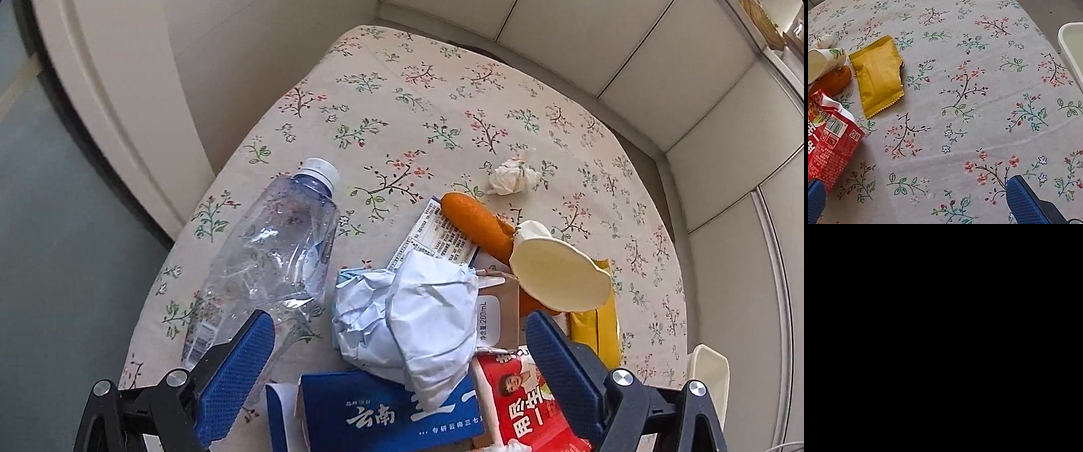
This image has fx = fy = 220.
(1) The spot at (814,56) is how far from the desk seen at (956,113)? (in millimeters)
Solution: 196 mm.
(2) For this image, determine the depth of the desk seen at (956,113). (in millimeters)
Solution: 249 mm.
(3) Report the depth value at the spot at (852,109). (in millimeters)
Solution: 282 mm.
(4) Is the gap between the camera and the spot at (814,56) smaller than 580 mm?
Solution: Yes.
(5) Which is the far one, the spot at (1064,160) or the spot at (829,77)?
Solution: The spot at (829,77).
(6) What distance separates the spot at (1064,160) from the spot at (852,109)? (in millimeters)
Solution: 265 mm.
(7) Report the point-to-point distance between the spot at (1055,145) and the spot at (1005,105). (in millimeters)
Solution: 72 mm.
